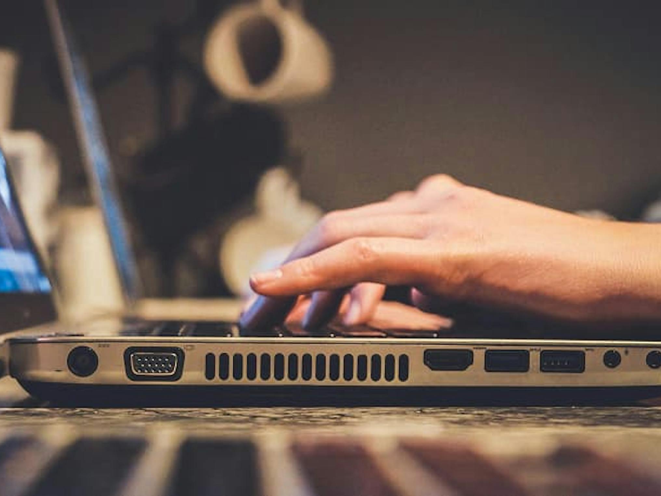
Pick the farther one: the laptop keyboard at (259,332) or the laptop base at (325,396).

the laptop keyboard

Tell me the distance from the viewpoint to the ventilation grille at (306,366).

around 37.7 centimetres

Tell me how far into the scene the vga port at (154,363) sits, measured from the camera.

around 37.6 centimetres

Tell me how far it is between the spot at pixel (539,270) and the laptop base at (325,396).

around 9.6 centimetres

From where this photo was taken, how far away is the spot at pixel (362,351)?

around 37.7 centimetres

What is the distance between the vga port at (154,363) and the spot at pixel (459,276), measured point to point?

around 11.9 centimetres

